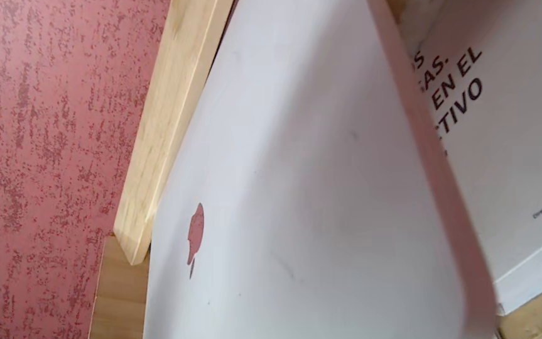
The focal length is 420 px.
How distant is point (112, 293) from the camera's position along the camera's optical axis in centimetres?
40.4

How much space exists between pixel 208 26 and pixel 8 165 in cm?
39.9

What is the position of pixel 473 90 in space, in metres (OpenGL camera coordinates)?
(0.146, 0.052, -0.321)

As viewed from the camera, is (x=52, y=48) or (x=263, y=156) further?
(x=52, y=48)

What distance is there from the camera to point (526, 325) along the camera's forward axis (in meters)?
0.29

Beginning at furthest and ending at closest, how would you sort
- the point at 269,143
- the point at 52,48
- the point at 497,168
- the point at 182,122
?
1. the point at 52,48
2. the point at 182,122
3. the point at 497,168
4. the point at 269,143

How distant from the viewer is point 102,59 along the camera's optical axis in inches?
18.55

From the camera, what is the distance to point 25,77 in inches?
18.49

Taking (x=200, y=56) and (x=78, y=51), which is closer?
(x=200, y=56)

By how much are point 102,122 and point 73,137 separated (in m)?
0.04

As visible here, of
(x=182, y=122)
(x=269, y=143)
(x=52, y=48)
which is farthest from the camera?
(x=52, y=48)

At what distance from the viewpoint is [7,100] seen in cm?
48.3

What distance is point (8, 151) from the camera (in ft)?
1.72

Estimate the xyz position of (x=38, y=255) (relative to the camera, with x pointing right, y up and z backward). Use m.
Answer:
(-0.375, -0.128, -0.648)

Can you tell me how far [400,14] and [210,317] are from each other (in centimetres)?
13.8

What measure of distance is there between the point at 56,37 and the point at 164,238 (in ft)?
0.86

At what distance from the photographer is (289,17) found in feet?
0.58

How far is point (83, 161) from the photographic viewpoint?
0.55 meters

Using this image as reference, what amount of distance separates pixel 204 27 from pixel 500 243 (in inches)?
9.24

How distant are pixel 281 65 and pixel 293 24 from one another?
0.050ft

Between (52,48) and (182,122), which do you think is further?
(52,48)

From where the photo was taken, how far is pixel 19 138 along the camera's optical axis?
51.5cm

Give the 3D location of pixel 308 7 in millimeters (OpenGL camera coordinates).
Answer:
(13, 55, -160)
